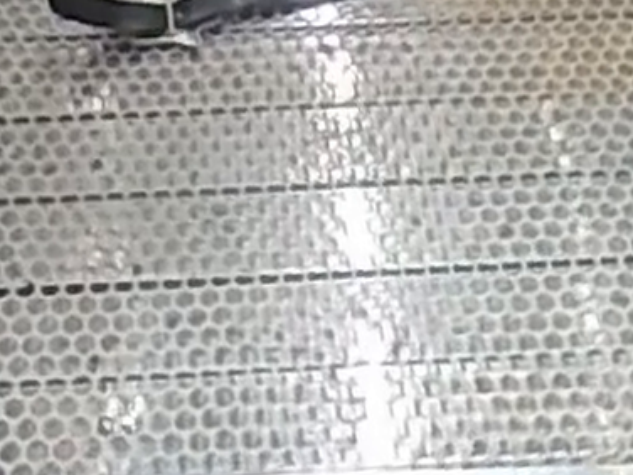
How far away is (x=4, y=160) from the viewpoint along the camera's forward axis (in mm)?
818

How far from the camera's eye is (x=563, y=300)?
0.768 meters

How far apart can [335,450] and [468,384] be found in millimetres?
83

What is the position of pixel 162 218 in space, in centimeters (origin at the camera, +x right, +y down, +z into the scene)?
(-9.2, -1.2, 79.3)

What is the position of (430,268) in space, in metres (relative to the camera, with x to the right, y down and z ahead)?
(0.067, 0.018, 0.793)

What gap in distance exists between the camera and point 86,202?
2.663 feet

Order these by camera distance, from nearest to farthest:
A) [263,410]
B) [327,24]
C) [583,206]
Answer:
[263,410] < [583,206] < [327,24]

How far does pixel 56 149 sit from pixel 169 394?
194mm

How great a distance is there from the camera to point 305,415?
727mm

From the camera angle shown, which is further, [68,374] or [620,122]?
[620,122]

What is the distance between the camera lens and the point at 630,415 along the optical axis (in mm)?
723

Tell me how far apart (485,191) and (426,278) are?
0.067 metres

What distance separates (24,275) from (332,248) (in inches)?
7.14

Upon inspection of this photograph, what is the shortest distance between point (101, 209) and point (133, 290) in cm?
6.8

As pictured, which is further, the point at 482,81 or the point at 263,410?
the point at 482,81

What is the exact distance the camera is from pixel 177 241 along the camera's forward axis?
30.77 inches

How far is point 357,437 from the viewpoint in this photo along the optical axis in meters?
0.726

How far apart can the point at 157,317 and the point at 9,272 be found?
0.093 meters

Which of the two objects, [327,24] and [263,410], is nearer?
[263,410]

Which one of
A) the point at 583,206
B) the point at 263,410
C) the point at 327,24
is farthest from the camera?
the point at 327,24

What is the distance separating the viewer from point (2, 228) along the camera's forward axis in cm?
78.9

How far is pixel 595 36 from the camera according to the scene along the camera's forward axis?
0.878 meters

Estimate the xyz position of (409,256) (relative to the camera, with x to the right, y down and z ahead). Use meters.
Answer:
(0.056, 0.011, 0.800)
